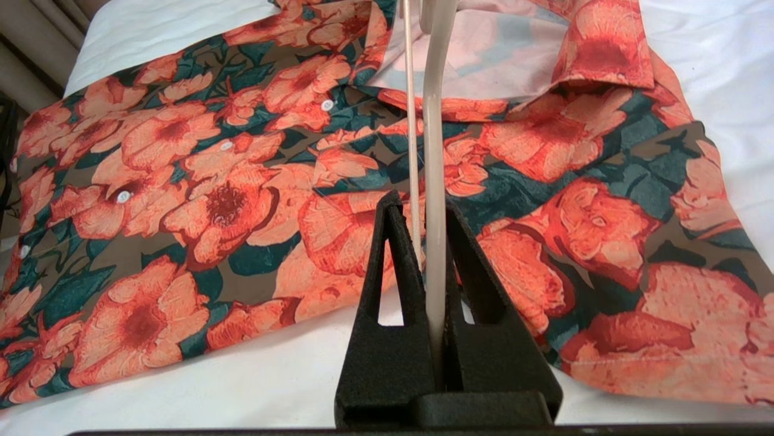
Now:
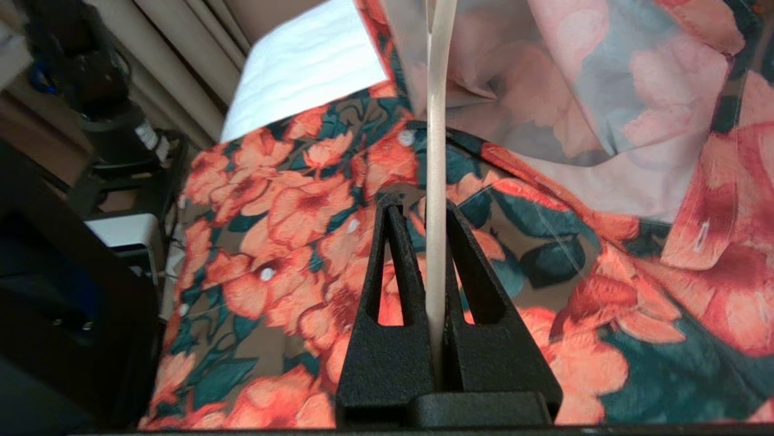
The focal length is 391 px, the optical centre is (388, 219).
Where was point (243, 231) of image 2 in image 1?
[94, 165]
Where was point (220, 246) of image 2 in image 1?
[66, 184]
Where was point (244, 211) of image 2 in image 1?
[93, 149]
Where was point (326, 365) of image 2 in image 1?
[194, 251]
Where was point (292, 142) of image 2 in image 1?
[145, 86]
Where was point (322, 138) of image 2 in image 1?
[178, 80]
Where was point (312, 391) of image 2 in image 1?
[177, 274]
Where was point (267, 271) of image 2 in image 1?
[124, 194]
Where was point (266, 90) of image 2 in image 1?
[114, 48]
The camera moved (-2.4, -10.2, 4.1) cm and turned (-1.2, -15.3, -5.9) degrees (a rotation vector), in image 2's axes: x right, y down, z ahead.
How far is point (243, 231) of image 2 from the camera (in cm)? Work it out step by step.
In image 1: (94, 165)
Lens distortion: small
Without the rotation = (94, 165) rotated by (1.2, 15.3, 5.9) degrees = (238, 144)
Parallax in y = 144 - 231 = -87 px
Pixels from centre = 144 - 219 = -75 px
Depth = (focal length * move down - pixels from centre * move ahead) / parallax = (391 * (-10.2) - (-75) * 4.1) / (-87) = (-3988.2 - (-307.5)) / (-87) = -3680.7 / (-87) = 42.3 cm
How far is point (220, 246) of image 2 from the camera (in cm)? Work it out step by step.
In image 1: (66, 184)
Lens distortion: small
Without the rotation = (66, 184) rotated by (1.2, 15.3, 5.9) degrees = (216, 159)
Parallax in y = 159 - 246 = -87 px
Pixels from centre = 159 - 219 = -60 px
Depth = (focal length * move down - pixels from centre * move ahead) / parallax = (391 * (-10.2) - (-60) * 4.1) / (-87) = (-3988.2 - (-246)) / (-87) = -3742.2 / (-87) = 43.0 cm
